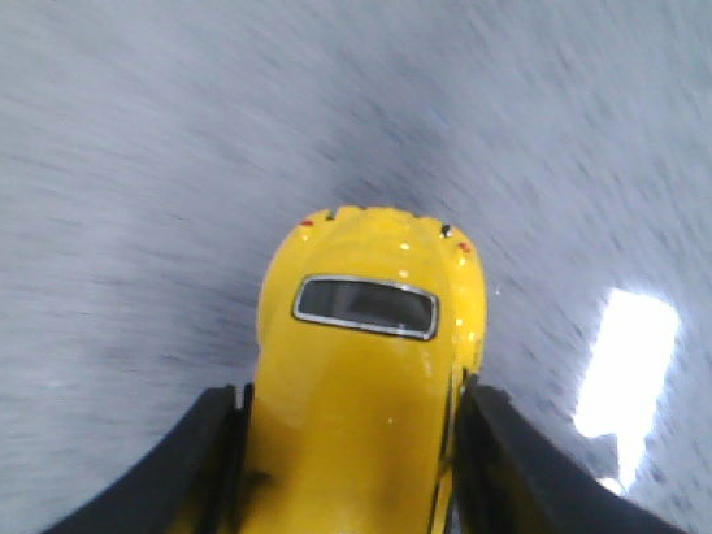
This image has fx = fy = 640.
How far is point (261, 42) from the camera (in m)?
0.211
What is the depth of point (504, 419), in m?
0.102
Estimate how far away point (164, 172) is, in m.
0.216
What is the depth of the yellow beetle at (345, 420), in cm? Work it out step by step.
Real span ≈ 3.5 cm
Opposite edges: (252, 407), (450, 436)
Apparent span = √((450 − 252)² + (436 − 407)²) = 200 px
Depth = focal length × real span ÷ apparent span = 640 × 3.5 ÷ 200 = 11.2 cm
